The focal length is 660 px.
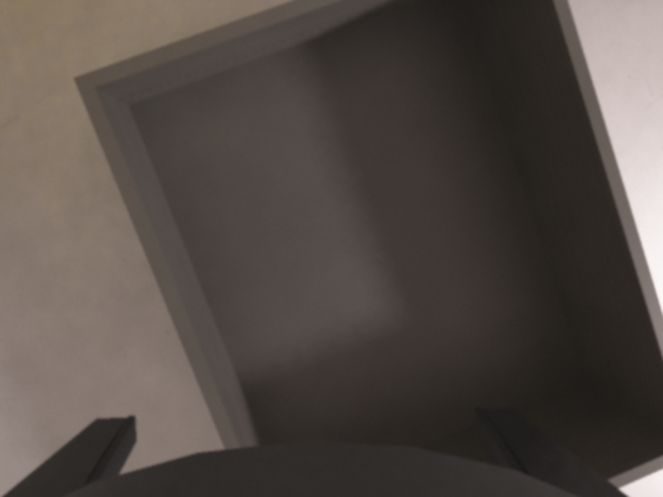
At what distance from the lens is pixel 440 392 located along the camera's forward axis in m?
0.28

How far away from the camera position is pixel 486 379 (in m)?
0.28

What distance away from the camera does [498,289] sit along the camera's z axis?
0.27m

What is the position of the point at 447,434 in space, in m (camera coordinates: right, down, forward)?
(0.048, 0.077, 0.279)

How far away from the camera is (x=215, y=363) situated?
0.21 meters

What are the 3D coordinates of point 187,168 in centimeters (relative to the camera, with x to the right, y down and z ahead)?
(-5.5, -3.0, 24.8)

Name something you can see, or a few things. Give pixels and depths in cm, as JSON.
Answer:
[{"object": "bin", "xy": [399, 217], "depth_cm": 26.3}]

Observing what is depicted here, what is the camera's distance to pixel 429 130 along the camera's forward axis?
260 mm

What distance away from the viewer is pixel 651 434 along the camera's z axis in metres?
0.23

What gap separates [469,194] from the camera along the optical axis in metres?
0.27

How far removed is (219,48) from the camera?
0.627ft

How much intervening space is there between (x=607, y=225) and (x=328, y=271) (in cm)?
10.2

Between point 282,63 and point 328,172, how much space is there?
0.04 meters
